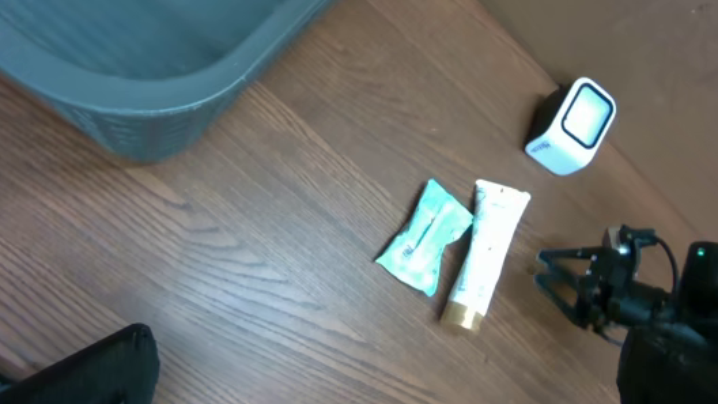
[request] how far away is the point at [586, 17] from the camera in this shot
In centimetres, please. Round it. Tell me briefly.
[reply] Measured from the camera, the point at [586, 17] is 63 cm away.
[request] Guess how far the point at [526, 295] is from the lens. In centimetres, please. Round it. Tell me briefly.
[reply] The estimated depth of the point at [526, 295] from the camera is 62 cm.
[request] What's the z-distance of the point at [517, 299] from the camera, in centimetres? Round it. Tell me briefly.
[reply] The point at [517, 299] sits 61 cm from the camera.
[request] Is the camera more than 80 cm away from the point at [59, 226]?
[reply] no
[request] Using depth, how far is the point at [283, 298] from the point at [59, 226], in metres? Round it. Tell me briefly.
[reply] The 3D distance between the point at [283, 298] and the point at [59, 226] comes to 0.22 m.
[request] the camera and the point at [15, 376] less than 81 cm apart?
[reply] yes
